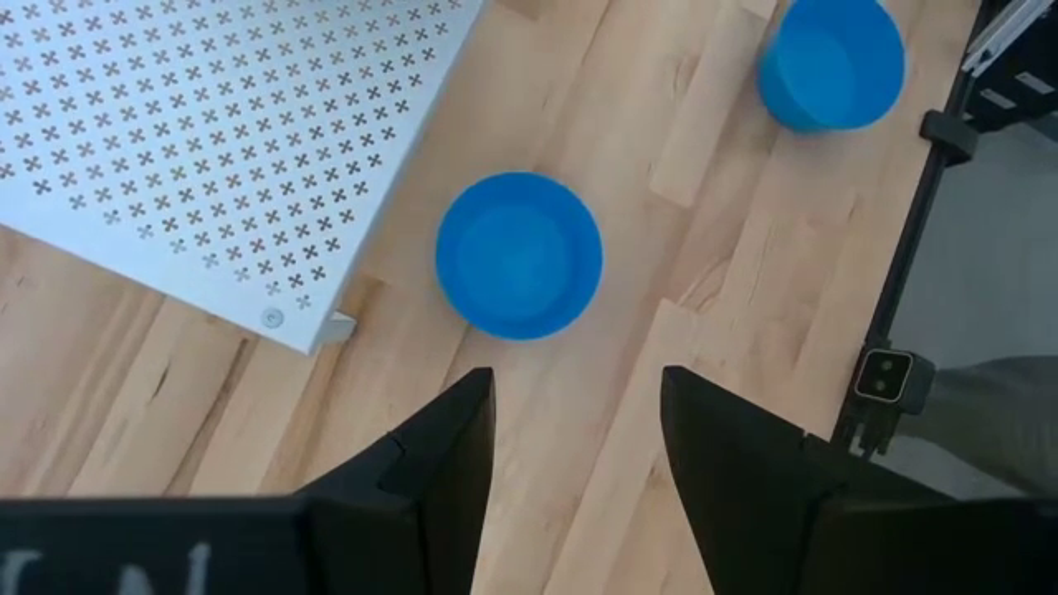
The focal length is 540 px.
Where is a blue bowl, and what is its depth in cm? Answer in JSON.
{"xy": [519, 240], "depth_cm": 42.3}
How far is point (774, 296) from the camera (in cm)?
46.8
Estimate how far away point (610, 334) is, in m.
0.44
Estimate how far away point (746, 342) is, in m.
0.46
